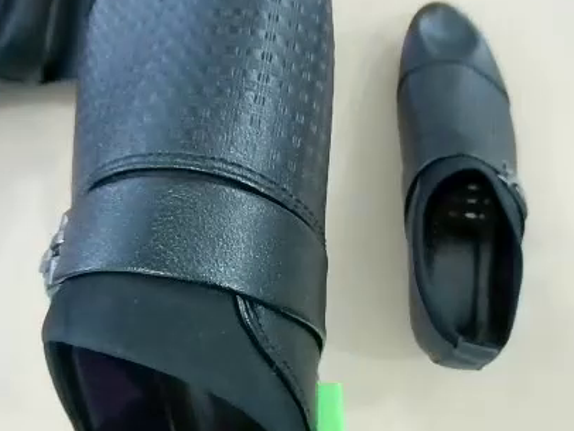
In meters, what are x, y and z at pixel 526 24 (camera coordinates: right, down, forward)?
(0.200, -0.167, 0.384)

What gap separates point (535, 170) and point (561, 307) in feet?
0.358

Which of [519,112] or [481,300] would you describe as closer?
[481,300]

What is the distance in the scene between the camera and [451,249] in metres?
0.301

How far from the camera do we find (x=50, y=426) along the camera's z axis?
0.421 m

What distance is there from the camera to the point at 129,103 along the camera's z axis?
0.363 ft

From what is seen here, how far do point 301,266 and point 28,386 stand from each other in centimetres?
43.3

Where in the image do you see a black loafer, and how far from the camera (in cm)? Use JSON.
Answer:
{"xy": [205, 136], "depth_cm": 10.5}

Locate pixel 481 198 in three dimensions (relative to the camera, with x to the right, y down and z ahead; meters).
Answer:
(0.117, -0.012, 0.295)

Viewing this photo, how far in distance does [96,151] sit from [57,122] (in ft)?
1.285

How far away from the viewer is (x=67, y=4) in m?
0.370

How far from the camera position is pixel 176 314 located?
9.1 cm

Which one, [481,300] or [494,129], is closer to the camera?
[481,300]

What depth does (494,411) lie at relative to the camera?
35.5 cm

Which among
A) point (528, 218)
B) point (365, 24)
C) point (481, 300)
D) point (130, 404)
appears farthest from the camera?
point (365, 24)

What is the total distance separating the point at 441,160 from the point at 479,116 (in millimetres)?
61

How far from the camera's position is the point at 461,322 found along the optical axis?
289 mm

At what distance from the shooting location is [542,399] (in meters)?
0.349
